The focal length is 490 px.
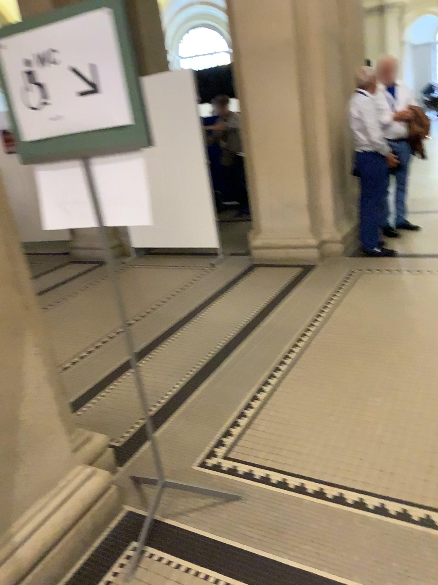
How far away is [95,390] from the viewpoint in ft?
9.71

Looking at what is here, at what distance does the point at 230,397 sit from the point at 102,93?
1.79 meters

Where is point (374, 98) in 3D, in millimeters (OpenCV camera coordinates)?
(1343, -1673, 4230)

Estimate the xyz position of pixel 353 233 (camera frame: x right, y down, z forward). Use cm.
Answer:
(137, -59, 497)

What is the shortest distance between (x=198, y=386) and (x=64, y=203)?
1.56 m

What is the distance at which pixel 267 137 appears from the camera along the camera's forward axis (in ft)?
14.9

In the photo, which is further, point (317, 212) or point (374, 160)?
point (317, 212)

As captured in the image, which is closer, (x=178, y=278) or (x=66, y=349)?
(x=66, y=349)

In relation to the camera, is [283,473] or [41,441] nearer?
[41,441]

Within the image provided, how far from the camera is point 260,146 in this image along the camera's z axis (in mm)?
4594

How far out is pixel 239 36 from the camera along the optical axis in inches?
171

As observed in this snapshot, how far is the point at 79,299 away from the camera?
464 centimetres

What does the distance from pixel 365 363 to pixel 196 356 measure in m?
1.08

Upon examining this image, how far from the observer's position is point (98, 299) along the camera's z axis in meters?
4.64

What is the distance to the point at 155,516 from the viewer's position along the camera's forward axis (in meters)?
1.94

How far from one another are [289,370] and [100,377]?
1.22 metres

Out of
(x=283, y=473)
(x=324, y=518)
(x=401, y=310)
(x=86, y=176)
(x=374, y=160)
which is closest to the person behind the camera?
(x=86, y=176)

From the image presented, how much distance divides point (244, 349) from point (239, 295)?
3.42 feet

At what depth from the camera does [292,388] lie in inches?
106

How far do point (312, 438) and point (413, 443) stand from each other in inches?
17.3

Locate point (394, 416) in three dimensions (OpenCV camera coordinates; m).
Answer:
(0.84, 0.60, 2.33)

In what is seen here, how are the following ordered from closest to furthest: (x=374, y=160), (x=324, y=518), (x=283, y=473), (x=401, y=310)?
1. (x=324, y=518)
2. (x=283, y=473)
3. (x=401, y=310)
4. (x=374, y=160)

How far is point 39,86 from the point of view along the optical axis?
4.79 feet
